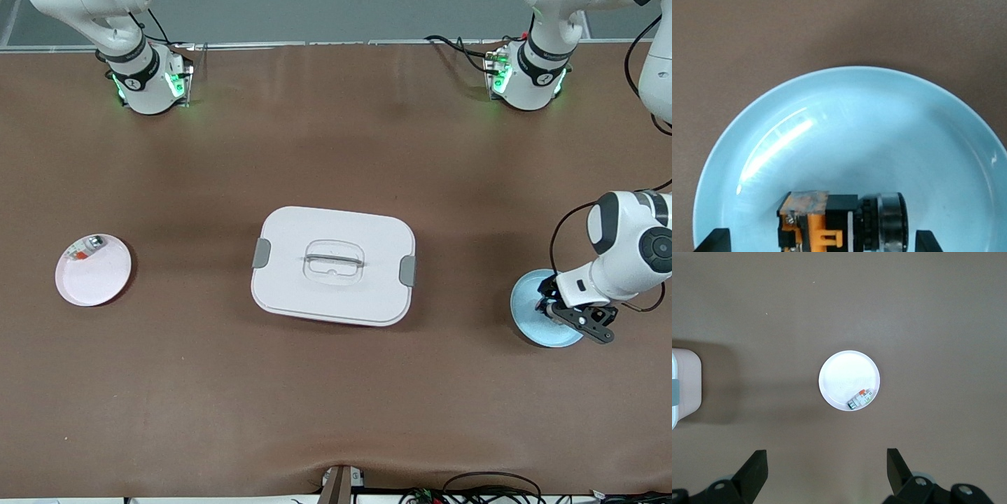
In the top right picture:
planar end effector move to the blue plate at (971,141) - Right 81 mm, up 54 mm.
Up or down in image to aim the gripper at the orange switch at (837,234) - Up.
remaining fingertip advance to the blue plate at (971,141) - 14 mm.
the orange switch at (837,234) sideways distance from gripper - Right 8 mm.
